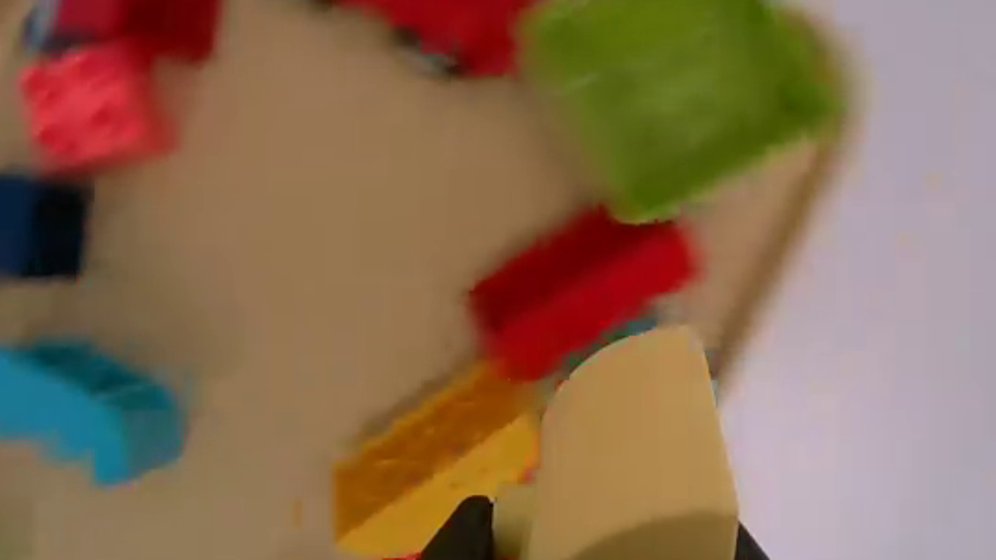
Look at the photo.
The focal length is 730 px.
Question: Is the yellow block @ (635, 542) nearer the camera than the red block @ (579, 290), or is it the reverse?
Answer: the yellow block

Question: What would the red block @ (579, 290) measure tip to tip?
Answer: 0.062 m

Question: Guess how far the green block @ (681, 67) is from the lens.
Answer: 0.201 m

